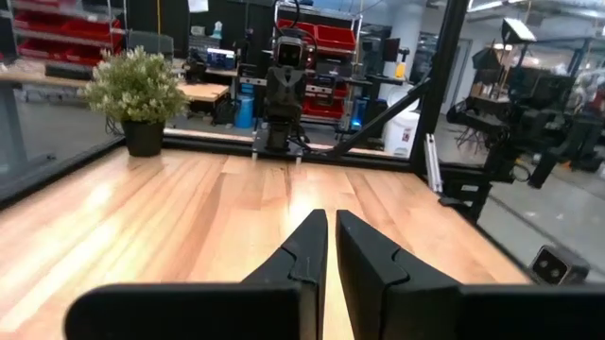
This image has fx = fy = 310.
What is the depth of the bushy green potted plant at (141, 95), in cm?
61.2
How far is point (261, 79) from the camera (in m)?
0.56
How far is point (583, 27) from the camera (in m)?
4.41
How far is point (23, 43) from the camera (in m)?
4.08
